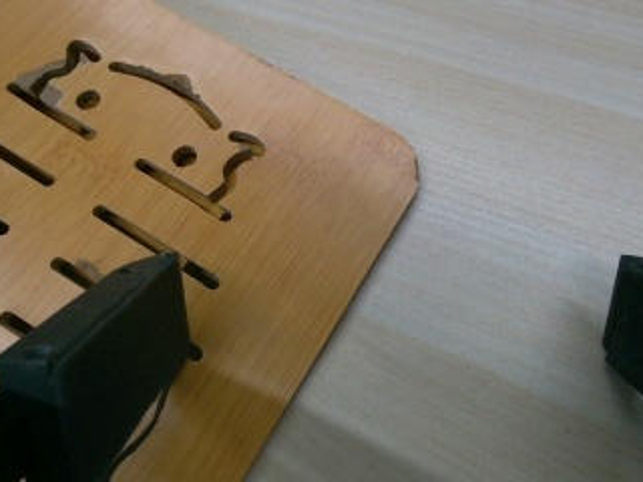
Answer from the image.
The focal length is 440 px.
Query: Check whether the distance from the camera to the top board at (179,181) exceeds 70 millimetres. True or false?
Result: True.
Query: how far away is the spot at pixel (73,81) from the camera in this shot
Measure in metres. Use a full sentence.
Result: From the lens, the spot at pixel (73,81) is about 0.120 metres away.
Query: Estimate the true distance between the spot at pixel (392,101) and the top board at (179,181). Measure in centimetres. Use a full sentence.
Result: From the spot at pixel (392,101) to the top board at (179,181) it is 6.4 centimetres.
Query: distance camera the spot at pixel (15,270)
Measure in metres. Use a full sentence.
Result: The camera is separated from the spot at pixel (15,270) by 0.104 metres.
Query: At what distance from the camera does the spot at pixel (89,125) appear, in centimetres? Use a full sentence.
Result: The range from the camera to the spot at pixel (89,125) is 11.5 centimetres.
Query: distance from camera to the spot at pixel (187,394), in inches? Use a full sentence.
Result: Looking through the camera, the spot at pixel (187,394) is about 3.7 inches away.
